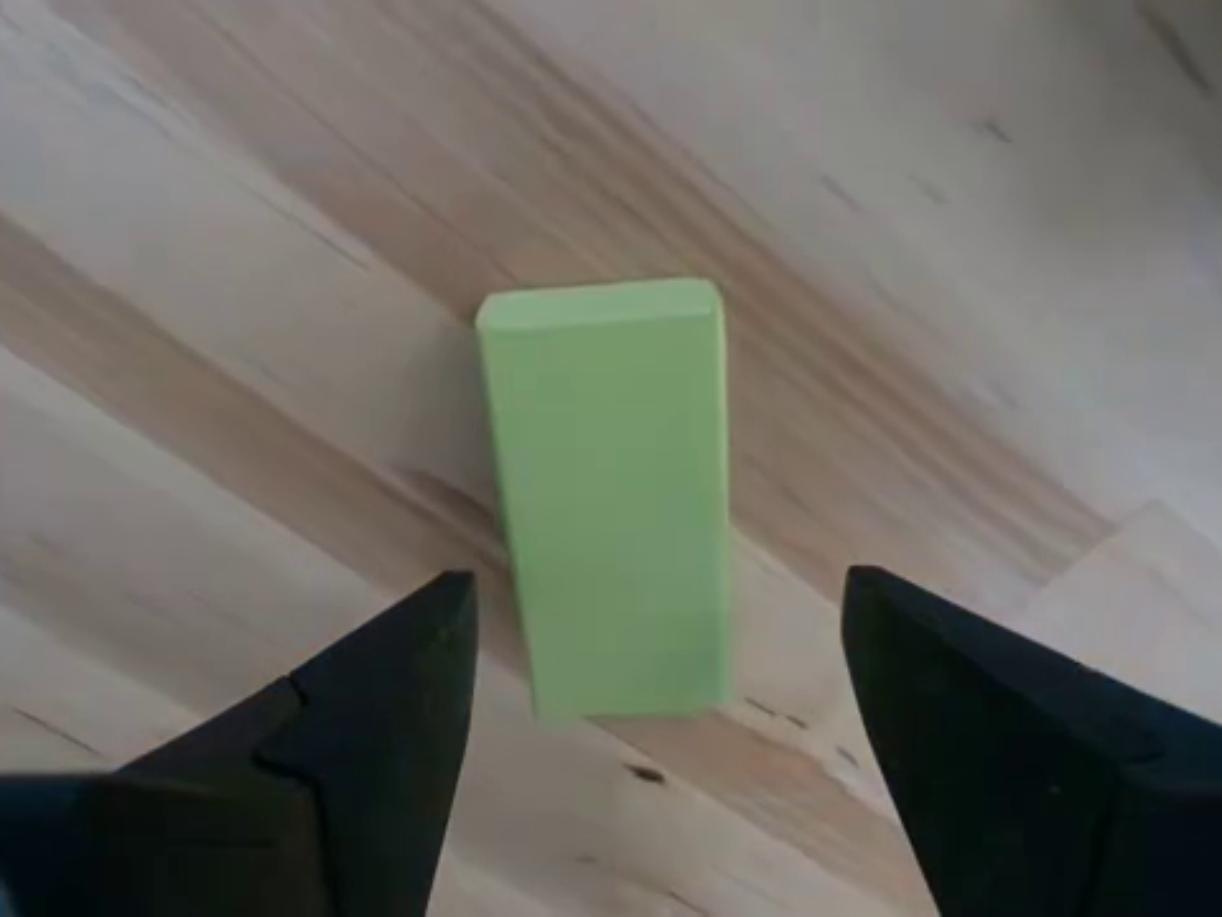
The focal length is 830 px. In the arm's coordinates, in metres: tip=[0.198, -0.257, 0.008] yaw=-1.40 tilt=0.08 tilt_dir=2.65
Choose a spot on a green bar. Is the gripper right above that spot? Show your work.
Green bar: at (607, 497)
Where the gripper would land: (669, 582)
Gap right in the picture ≈ -0.009 m
Gap up in the picture ≈ 0.013 m
Picture right, in the arm's axes = (cos(yaw), sin(yaw)) = (cos(-1.40), sin(-1.40)) = (0.170, -0.985)
Picture up, in the arm's axes = (-sin(yaw), cos(yaw)) = (0.985, 0.170)
Move = gap right × picture right + gap up × picture up = -0.009 × (0.170, -0.985) + 0.013 × (0.985, 0.170) = (0.011, 0.011) m
New position = tip + move = (0.198, -0.257) + (0.011, 0.011) = (0.209, -0.246) m
Distance to move = √(0.011² + 0.011²) = 0.016 m
Lined up (within 0.02 m)? 0.016 < 0.02, so yes
